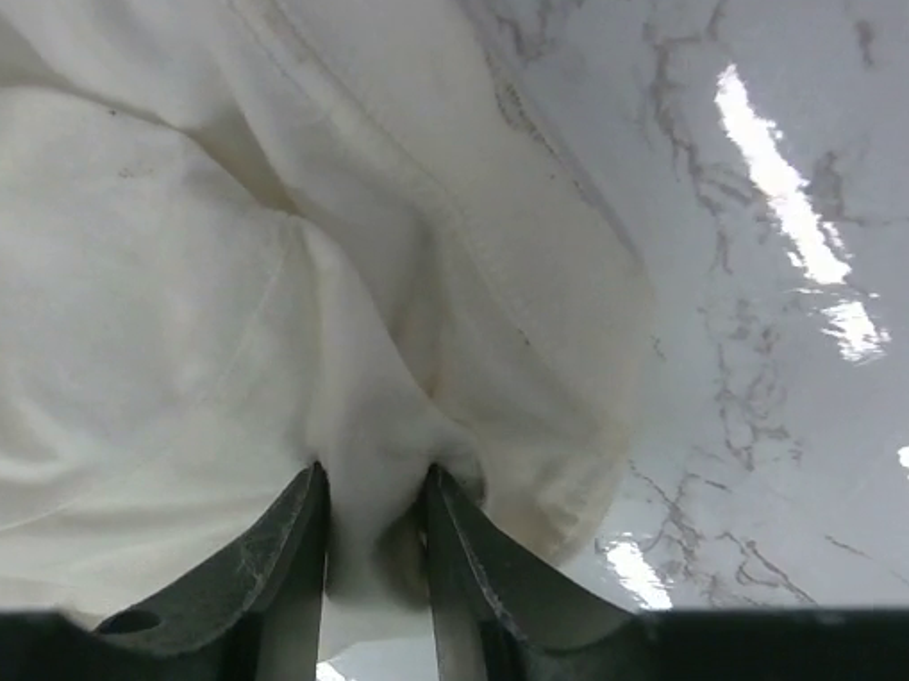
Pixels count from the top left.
Tell the distance of the fingers tips to the cloth at 179,231.
[A] 2.6 inches
[B] 1.5 inches
[A]
